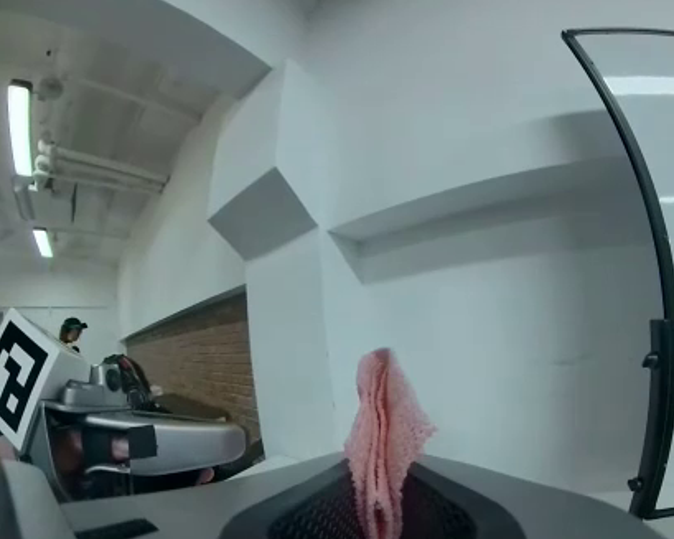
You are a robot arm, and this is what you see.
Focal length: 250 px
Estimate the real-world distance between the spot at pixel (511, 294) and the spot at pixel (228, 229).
91.8 centimetres
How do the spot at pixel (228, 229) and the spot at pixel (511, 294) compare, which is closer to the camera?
The spot at pixel (511, 294)
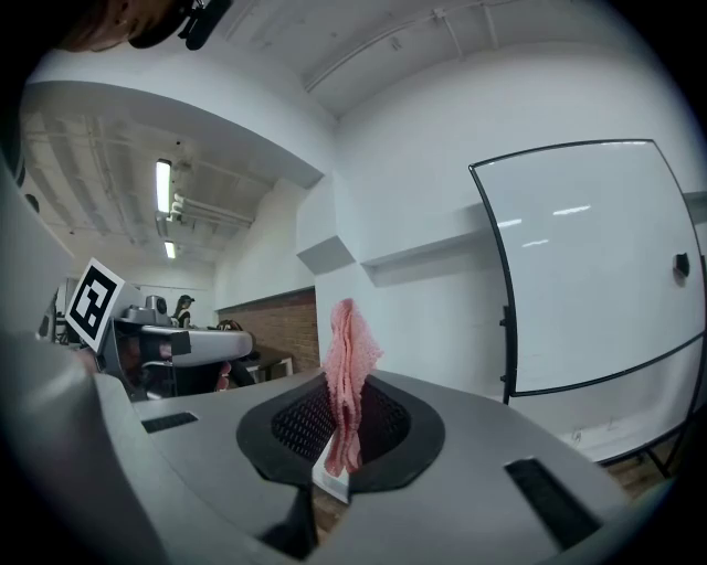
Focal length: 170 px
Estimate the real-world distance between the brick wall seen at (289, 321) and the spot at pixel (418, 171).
176.0 centimetres
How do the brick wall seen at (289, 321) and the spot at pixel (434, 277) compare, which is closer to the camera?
The spot at pixel (434, 277)
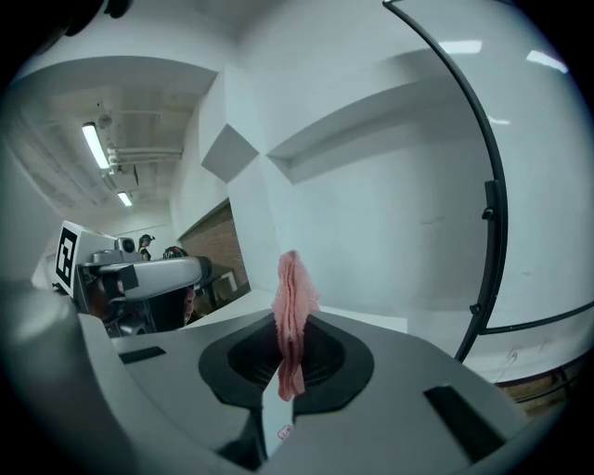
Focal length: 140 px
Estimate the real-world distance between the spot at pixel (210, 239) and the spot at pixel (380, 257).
204.3 centimetres
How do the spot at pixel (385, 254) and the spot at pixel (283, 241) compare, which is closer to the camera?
The spot at pixel (385, 254)
